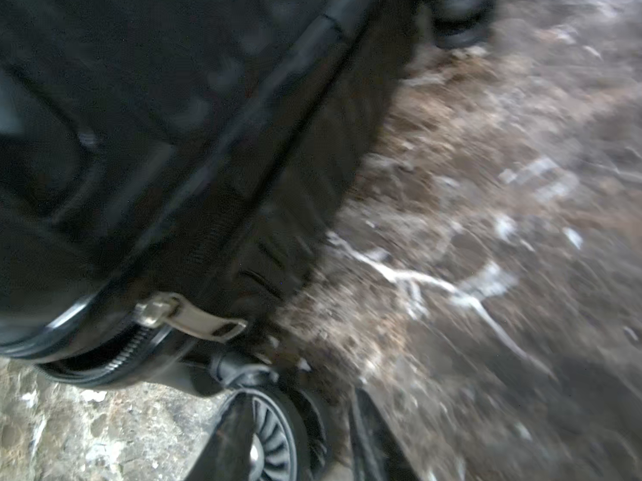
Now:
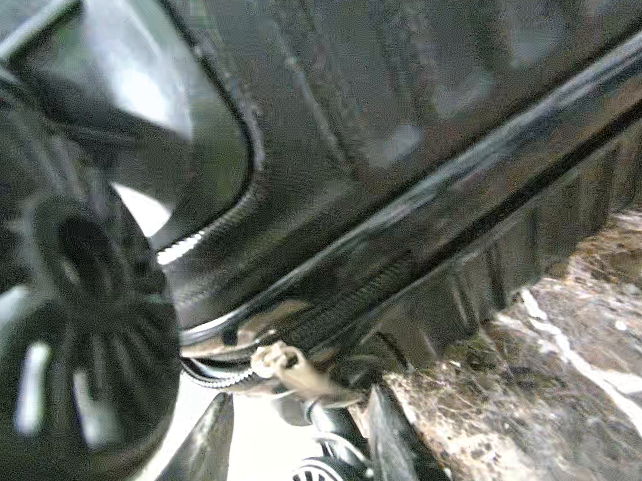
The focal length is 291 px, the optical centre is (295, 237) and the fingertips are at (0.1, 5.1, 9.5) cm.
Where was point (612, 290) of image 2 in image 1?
[364, 205]
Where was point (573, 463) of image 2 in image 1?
[362, 312]
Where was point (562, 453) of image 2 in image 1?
[357, 310]
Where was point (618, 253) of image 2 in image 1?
[365, 183]
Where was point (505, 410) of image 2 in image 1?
[327, 303]
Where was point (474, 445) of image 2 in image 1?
[316, 334]
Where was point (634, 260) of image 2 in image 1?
[371, 184]
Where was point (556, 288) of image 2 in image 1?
[338, 214]
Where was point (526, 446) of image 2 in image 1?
[341, 318]
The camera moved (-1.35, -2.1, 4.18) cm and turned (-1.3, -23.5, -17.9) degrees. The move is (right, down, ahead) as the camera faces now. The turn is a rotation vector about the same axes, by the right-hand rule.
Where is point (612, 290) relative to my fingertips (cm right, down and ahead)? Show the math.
Match in image 1: (364, 205)
Lens distortion: small
Without the rotation = (364, 205) rotated by (1.3, 23.5, 17.9) degrees = (521, 240)
Shift in x = 521 − 612 = -91 px
Pixels from centre = 521 − 295 = 226 px
Depth = (focal length × move right − pixels from centre × move ahead) ÷ shift = (291 × (-1.35) − 226 × 4.18) ÷ (-91) = (-392.85 − 944.68) ÷ (-91) = -1337.53 ÷ (-91) = 14.7 cm
Right of the camera ≈ 16.1 cm
Down from the camera ≈ 2.5 cm
From the fingertips = (right, down, depth) − fingertips = (16.1, 2.5, 14.7) − (0.1, 5.1, 9.5) = (16.0, -2.6, 5.2) cm
Between the fingers? no
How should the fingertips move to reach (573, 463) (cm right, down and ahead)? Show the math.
Match in image 1: (362, 312)
Lens distortion: small
Without the rotation = (362, 312) rotated by (1.3, 23.5, 17.9) degrees = (473, 359)
Shift in y = 359 − 463 = -104 px
Pixels from centre = 359 − 237 = 122 px
Depth = (focal length × move down − pixels from centre × move ahead) ÷ shift = (291 × (-2.1) − 122 × 4.18) ÷ (-104) = (-611.1 − 509.96) ÷ (-104) = -1121.06 ÷ (-104) = 10.8 cm
Right of the camera ≈ 10.4 cm
Down from the camera ≈ 7.9 cm
From the fingertips = (right, down, depth) − fingertips = (10.4, 7.9, 10.8) − (0.1, 5.1, 9.5) = (10.3, 2.8, 1.3) cm
Between the fingers? no
